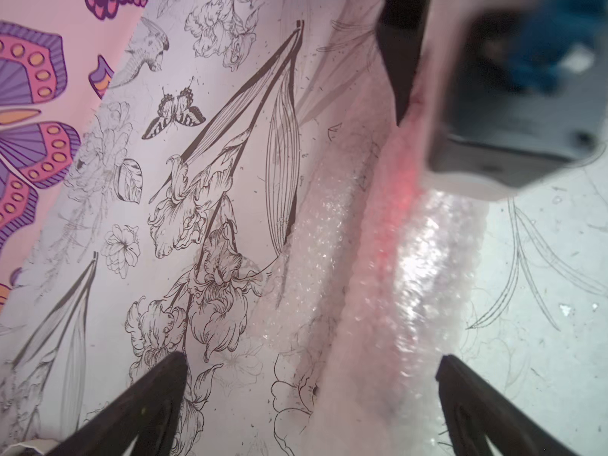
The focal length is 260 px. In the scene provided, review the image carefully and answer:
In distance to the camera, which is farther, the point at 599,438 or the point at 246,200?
the point at 246,200

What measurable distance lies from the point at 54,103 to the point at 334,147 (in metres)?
0.396

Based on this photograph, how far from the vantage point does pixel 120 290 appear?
0.290m

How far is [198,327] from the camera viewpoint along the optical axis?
24.5cm

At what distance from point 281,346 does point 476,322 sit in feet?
0.473

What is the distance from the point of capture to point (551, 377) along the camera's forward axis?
0.479 feet

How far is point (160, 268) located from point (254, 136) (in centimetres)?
16.1

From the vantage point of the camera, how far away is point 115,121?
35.2 cm

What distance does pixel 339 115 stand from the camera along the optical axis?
0.230m

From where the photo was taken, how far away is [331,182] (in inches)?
8.72

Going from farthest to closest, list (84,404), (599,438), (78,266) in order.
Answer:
(78,266) > (84,404) > (599,438)

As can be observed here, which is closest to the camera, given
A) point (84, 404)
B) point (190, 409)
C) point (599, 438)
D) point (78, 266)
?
point (599, 438)

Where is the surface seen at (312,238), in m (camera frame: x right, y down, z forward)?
(0.008, 0.008, 0.219)

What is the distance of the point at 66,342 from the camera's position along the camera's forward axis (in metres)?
0.306

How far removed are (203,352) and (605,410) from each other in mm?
279

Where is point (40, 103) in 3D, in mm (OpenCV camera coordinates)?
(-343, -152, 349)

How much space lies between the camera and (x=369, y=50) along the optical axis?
230 millimetres

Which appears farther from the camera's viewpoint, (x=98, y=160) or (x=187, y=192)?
(x=98, y=160)

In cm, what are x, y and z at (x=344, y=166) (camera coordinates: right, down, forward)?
(3.5, -5.0, 21.9)

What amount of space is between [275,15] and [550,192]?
0.993ft

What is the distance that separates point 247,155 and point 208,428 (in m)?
0.231

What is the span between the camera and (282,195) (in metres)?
0.237

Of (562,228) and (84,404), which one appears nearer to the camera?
(562,228)
